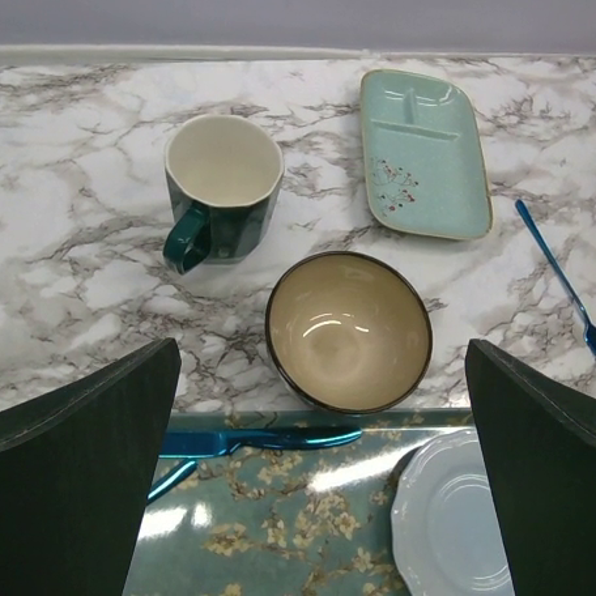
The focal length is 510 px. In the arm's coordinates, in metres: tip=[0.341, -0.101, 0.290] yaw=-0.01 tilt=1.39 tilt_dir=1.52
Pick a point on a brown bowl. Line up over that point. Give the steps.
Brown bowl: pixel (347, 324)
Where the gripper would land: (247, 484)
Error right in the picture ≈ 0.071 m
Error up in the picture ≈ 0.130 m
Picture right, in the arm's axes = (cos(yaw), sin(yaw)) = (cos(-0.01), sin(-0.01)) = (1.000, -0.010)
Picture up, in the arm's axes = (-sin(yaw), cos(yaw)) = (0.010, 1.000)
Move = error right × picture right + error up × picture up = 0.071 × (1.000, -0.010) + 0.130 × (0.010, 1.000) = (0.072, 0.129) m
Target = tip + move = (0.341, -0.101) + (0.072, 0.129) = (0.413, 0.028) m
Length of the move = √(0.072² + 0.129²) = 0.148 m
Lined up before the move (within 0.02 m)? 0.148 ≥ 0.02, so no
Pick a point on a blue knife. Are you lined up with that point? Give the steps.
Blue knife: pixel (190, 446)
Where the gripper would land: (247, 484)
Error right in the picture ≈ -0.044 m
Error up in the picture ≈ 0.025 m
Picture right, in the arm's axes = (cos(yaw), sin(yaw)) = (cos(-0.01), sin(-0.01)) = (1.000, -0.010)
Picture up, in the arm's axes = (-sin(yaw), cos(yaw)) = (0.010, 1.000)
Move = error right × picture right + error up × picture up = -0.044 × (1.000, -0.010) + 0.025 × (0.010, 1.000) = (-0.044, 0.025) m
Target = tip + move = (0.341, -0.101) + (-0.044, 0.025) = (0.297, -0.076) m
Length of the move = √((-0.044)² + 0.025²) = 0.051 m
Lined up (within 0.02 m)? 0.051 ≥ 0.02, so no
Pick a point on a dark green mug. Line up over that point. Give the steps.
Dark green mug: pixel (225, 165)
Where the gripper would land: (247, 484)
Error right in the picture ≈ -0.044 m
Error up in the picture ≈ 0.211 m
Picture right, in the arm's axes = (cos(yaw), sin(yaw)) = (cos(-0.01), sin(-0.01)) = (1.000, -0.010)
Picture up, in the arm's axes = (-sin(yaw), cos(yaw)) = (0.010, 1.000)
Move = error right × picture right + error up × picture up = -0.044 × (1.000, -0.010) + 0.211 × (0.010, 1.000) = (-0.042, 0.211) m
Target = tip + move = (0.341, -0.101) + (-0.042, 0.211) = (0.299, 0.110) m
Length of the move = √((-0.042)² + 0.211²) = 0.215 m
Lined up before the move (within 0.02 m)? 0.215 ≥ 0.02, so no
